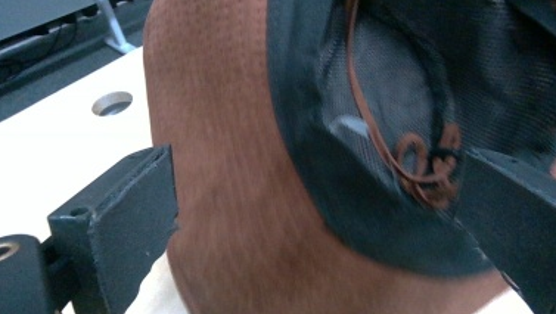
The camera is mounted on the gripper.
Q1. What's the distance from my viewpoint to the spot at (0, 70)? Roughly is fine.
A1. 160 cm.

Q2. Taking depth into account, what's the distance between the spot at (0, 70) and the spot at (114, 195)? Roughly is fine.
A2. 207 cm.

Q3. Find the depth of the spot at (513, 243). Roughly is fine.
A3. 7 cm.

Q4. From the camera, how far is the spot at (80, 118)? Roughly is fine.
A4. 39 cm.

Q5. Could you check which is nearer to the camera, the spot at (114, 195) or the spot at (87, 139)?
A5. The spot at (114, 195).

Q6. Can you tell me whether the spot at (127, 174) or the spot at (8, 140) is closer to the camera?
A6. The spot at (127, 174).

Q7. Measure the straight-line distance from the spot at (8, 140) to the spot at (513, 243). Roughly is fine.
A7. 47 cm.

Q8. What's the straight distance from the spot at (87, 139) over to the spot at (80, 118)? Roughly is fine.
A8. 4 cm.

